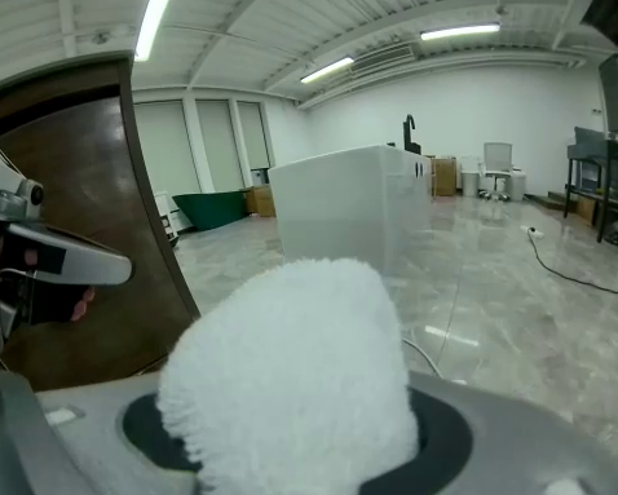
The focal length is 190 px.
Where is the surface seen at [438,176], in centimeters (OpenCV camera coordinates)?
(224.2, -124.9, 303.8)

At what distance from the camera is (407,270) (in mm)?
893

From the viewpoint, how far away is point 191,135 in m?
3.023

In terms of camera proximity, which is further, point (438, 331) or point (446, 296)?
point (446, 296)

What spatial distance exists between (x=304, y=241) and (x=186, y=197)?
246.4 centimetres

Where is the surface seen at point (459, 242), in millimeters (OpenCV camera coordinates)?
(993, -50, 1143)

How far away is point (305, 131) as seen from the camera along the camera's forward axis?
505.2 cm

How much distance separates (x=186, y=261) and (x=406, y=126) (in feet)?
6.391

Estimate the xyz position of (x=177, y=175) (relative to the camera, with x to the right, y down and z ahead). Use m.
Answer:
(-2.357, -1.374, 3.060)

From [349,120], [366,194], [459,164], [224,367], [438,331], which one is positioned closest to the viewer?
[224,367]

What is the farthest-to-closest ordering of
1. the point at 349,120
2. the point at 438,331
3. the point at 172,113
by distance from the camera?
the point at 349,120 → the point at 172,113 → the point at 438,331

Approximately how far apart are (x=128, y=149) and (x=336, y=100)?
5.507 metres

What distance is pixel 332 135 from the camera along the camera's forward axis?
4784mm

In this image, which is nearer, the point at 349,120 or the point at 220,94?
the point at 220,94

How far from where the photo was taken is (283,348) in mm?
64

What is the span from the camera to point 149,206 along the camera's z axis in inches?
9.90

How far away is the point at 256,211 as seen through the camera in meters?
3.483

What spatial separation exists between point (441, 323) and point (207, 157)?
14.011ft

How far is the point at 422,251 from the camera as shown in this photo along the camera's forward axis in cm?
108.5

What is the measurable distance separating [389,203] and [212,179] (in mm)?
3755

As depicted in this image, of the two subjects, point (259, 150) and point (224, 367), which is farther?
point (259, 150)

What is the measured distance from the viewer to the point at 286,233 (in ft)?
3.986

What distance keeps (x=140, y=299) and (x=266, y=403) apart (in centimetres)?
32.6
